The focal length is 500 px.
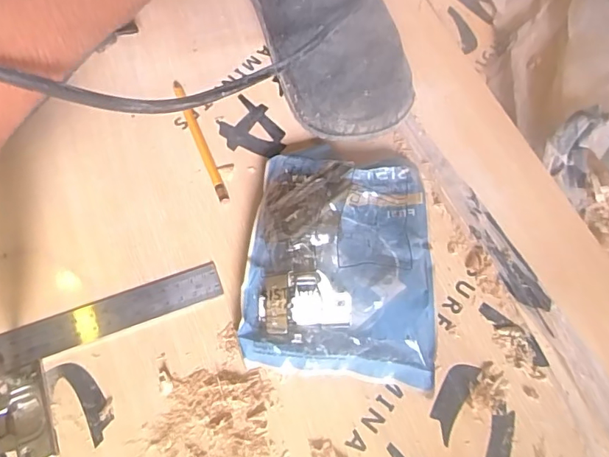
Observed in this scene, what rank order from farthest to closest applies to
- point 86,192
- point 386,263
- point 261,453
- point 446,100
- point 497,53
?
point 497,53, point 446,100, point 86,192, point 386,263, point 261,453

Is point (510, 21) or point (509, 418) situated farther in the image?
point (510, 21)

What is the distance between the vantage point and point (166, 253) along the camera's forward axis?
36.4 cm

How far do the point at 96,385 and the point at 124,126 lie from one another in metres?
0.21

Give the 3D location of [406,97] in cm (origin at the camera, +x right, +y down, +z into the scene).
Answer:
(8.1, -10.5, 40.1)

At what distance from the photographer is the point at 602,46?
0.44 metres

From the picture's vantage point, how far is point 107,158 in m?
0.40

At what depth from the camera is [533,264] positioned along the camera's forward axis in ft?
1.20

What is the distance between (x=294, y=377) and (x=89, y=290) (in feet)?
0.52

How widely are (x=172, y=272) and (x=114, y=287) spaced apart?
41mm

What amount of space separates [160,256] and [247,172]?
9.4 centimetres

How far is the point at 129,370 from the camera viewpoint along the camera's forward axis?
1.075 feet

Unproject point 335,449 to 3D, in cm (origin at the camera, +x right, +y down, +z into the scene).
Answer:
(1.9, 13.6, 30.8)

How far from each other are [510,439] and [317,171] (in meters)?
0.22

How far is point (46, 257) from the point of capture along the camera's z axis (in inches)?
14.19

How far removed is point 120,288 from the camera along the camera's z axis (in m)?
0.35

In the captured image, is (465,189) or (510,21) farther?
(510,21)

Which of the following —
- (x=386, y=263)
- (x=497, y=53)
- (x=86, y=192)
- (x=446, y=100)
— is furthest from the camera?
(x=497, y=53)

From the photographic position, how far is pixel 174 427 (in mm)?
312

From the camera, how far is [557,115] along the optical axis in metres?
0.42

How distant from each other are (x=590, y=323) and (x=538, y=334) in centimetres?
3.9

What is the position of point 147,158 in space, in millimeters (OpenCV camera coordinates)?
(-125, -55, 397)
